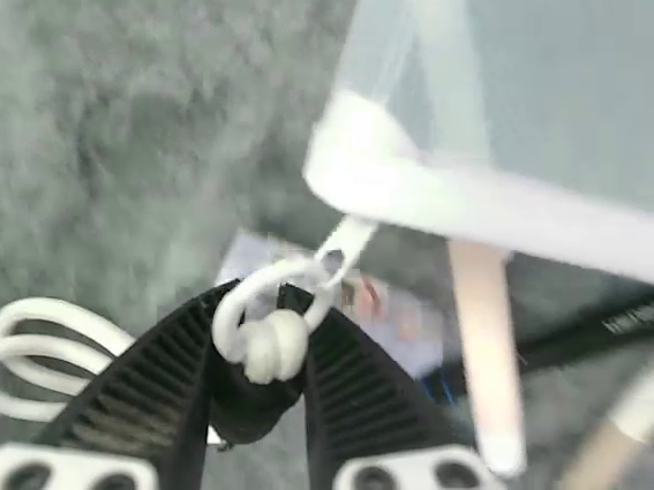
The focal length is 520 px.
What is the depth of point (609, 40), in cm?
12.7
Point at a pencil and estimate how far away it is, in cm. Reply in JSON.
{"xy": [482, 330], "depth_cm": 13.3}
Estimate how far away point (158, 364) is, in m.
0.098
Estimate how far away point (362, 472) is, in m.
0.076
